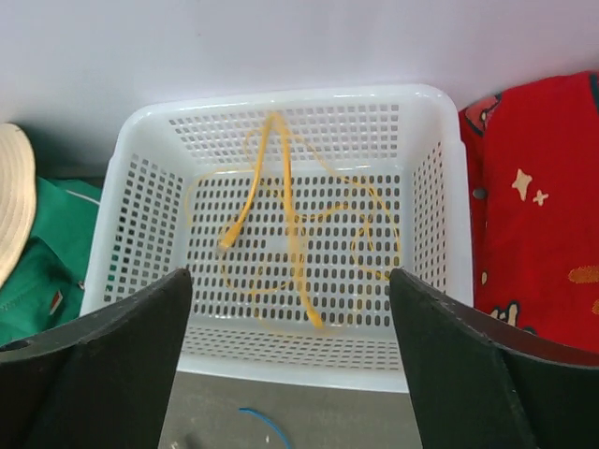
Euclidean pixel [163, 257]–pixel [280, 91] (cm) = 23.2
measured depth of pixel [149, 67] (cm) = 34.2
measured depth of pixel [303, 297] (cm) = 40.4
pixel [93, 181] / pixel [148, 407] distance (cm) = 50.5
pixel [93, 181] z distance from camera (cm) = 52.4
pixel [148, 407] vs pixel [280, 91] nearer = pixel [148, 407]
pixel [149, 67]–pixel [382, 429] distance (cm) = 41.5
